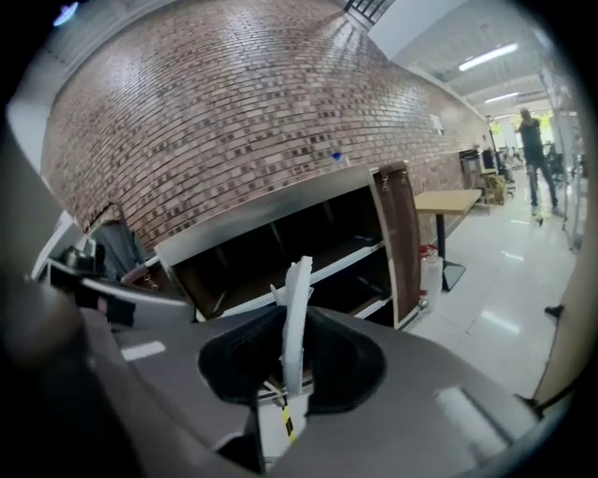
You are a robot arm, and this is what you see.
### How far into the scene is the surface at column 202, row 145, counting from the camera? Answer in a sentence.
The estimated depth of the surface at column 202, row 145 from the camera is 0.707 m.

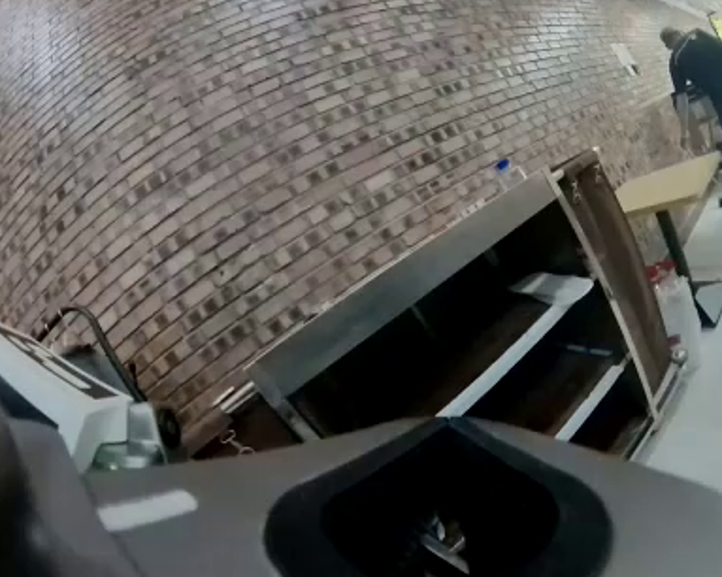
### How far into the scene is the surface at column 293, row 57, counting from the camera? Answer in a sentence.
The estimated depth of the surface at column 293, row 57 from the camera is 0.990 m.

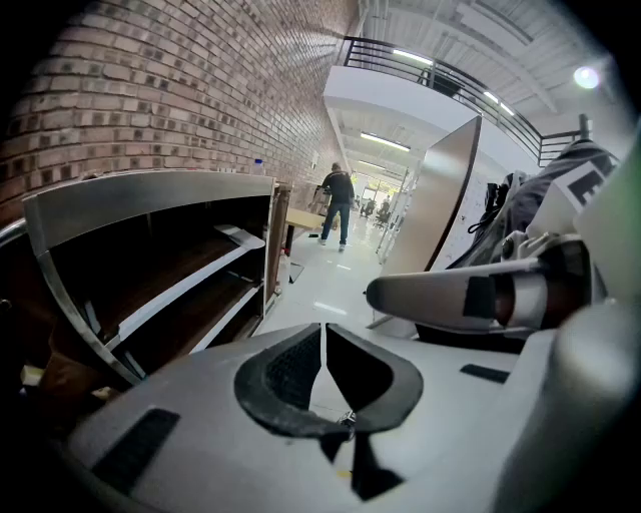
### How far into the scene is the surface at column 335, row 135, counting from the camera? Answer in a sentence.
The estimated depth of the surface at column 335, row 135 from the camera is 3.258 m.

